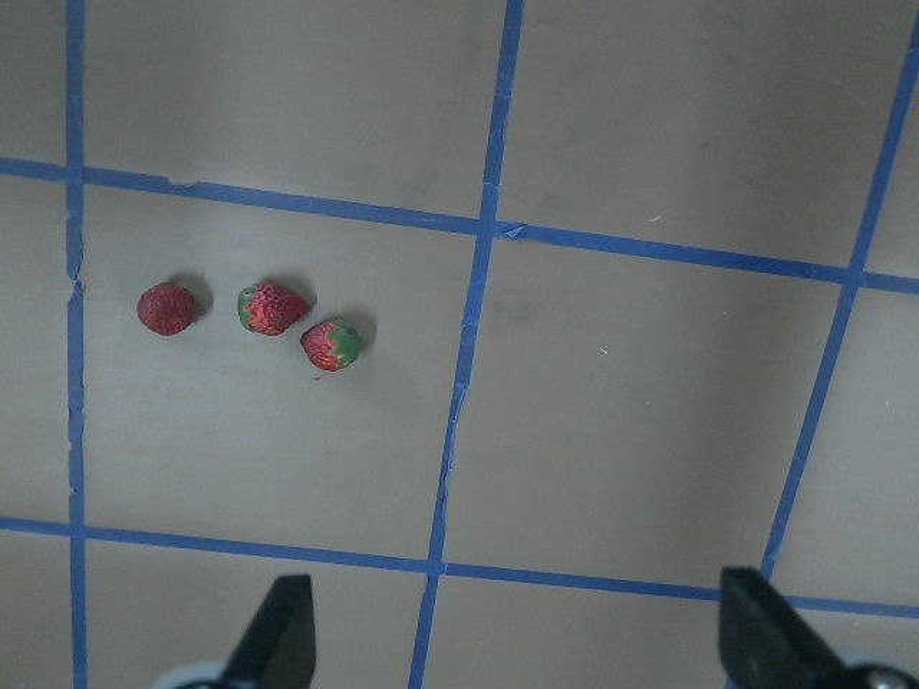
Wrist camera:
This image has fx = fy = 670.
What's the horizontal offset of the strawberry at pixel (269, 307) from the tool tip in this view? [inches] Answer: left by 5.0 inches
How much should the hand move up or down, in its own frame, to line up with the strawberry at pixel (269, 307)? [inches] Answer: up by 2.2 inches
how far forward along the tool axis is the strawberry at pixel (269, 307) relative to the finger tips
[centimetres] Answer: 23.1 centimetres
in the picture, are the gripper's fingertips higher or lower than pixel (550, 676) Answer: higher
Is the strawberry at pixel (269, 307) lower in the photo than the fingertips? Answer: no
